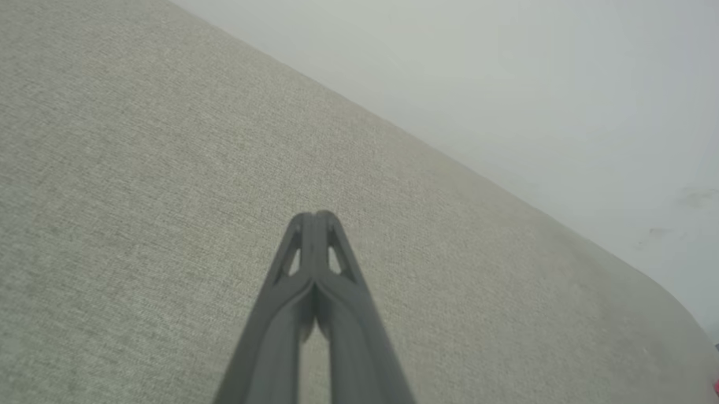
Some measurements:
[request] how far away is the surface at (x=131, y=158) from the camera in this shot
I need it in inches. Format: JSON
[reply] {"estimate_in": 8.7}
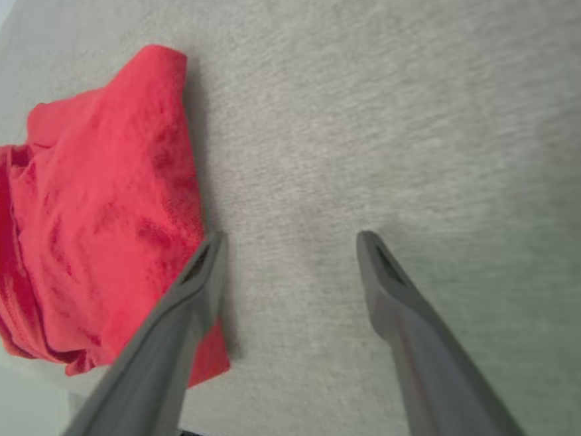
[request] how far away is the surface at (x=489, y=73) from the camera in this shot
I need it in inches. Format: JSON
[reply] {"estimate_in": 3.7}
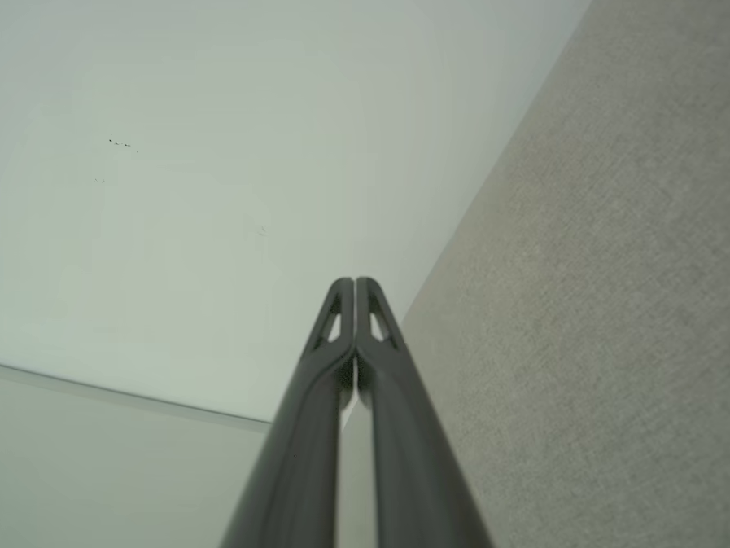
[request] how far away is the surface at (x=427, y=49) from the camera in this shot
I need it in inches. Format: JSON
[reply] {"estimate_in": 20.8}
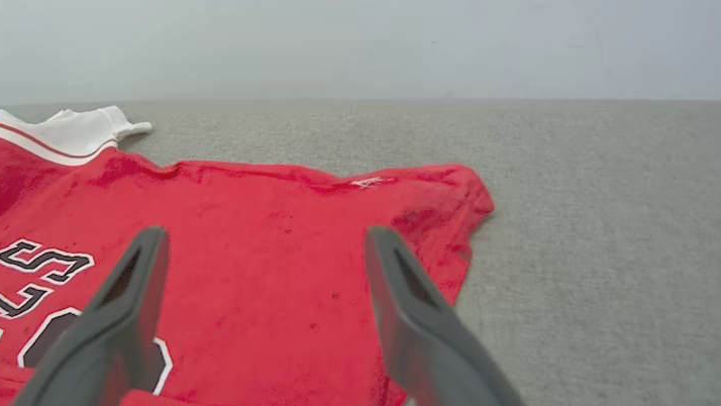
[request] how far away is the surface at (x=309, y=300) from the camera in this shot
I need it in inches. Format: JSON
[reply] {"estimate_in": 9.8}
